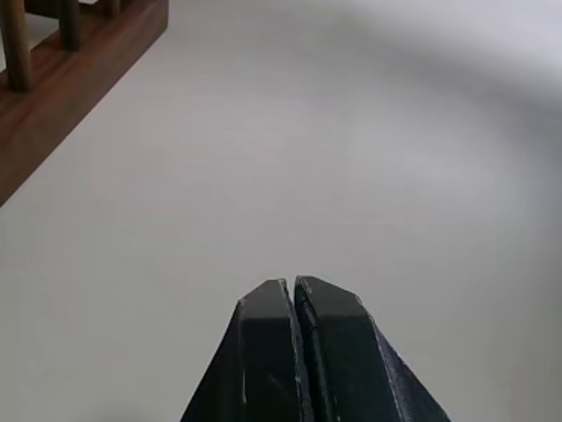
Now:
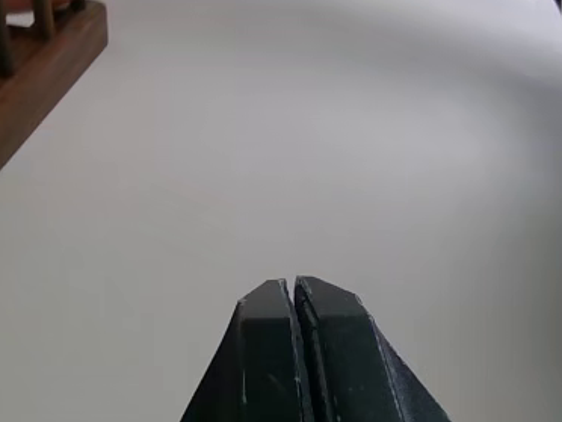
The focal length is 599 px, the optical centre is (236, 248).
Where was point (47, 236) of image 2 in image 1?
[109, 209]
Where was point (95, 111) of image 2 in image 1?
[156, 91]
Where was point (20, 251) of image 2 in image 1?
[82, 221]
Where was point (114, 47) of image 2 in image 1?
[172, 34]
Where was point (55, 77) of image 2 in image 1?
[117, 55]
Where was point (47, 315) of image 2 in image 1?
[110, 285]
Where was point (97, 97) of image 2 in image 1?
[157, 78]
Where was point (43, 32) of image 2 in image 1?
[108, 9]
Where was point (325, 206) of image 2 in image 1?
[389, 198]
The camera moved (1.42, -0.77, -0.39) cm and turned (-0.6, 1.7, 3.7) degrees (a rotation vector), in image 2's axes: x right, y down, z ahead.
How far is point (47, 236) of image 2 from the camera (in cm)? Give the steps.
Match in image 1: (109, 209)
Lens distortion: small
Without the rotation = (109, 209) rotated by (0.6, -1.7, -3.7) degrees = (88, 211)
Disparity in x = 88 - 47 = 41 px
Pixels from centre = 88 - 236 = -148 px
Depth = (focal length · move right - pixels from centre · move ahead) / disparity = (599 · 1.42 - (-148) · (-0.39)) / 41 = (850.58 - 57.72) / 41 = 792.86 / 41 = 19.3 cm
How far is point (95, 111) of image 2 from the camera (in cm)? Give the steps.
Match in image 1: (156, 91)
Lens distortion: small
Without the rotation = (156, 91) rotated by (0.6, -1.7, -3.7) degrees = (127, 90)
Disparity in x = 127 - 95 = 32 px
Pixels from centre = 127 - 236 = -109 px
Depth = (focal length · move right - pixels from centre · move ahead) / disparity = (599 · 1.42 - (-109) · (-0.39)) / 32 = (850.58 - 42.51) / 32 = 808.07 / 32 = 25.3 cm
